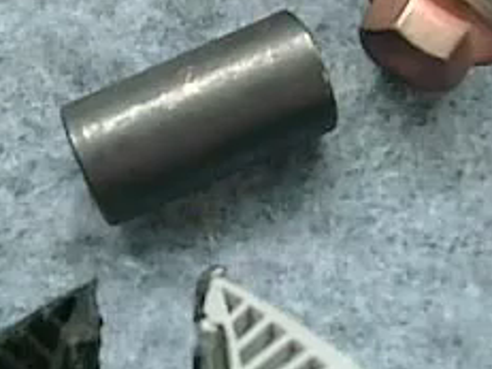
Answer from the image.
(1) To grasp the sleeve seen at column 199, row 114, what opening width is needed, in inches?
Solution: Around 0.7 in, I'd say.
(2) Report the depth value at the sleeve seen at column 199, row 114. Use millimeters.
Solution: Approximately 125 mm.
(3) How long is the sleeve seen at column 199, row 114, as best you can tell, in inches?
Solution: Roughly 1.3 in.
